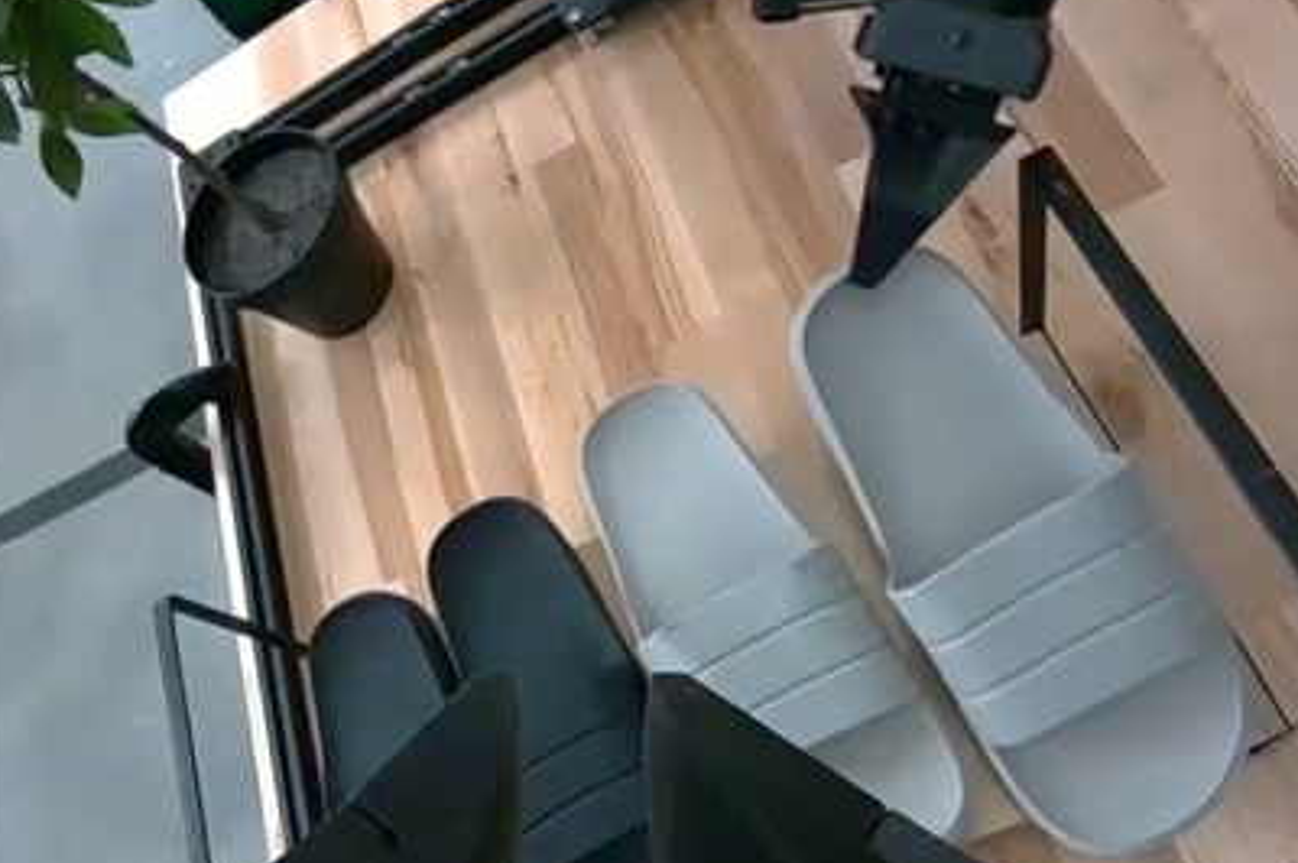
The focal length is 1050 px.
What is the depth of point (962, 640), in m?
0.403
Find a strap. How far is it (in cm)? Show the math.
Position in the image: (780, 644)
Edges: (734, 588), (818, 741)
Size in the image = sqrt((818 - 734)^2 + (741 - 588)^2) = 175 px
Actual size: about 7.2 cm
Depth = focal length * actual size / size in the image = 1050 * 7.2 / 175 = 43.2 cm
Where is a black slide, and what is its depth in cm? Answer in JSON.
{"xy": [514, 595], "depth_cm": 53.0}
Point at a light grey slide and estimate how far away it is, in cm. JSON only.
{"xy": [1062, 614], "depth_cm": 39.1}
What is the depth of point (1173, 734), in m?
0.408
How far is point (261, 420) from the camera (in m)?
0.755
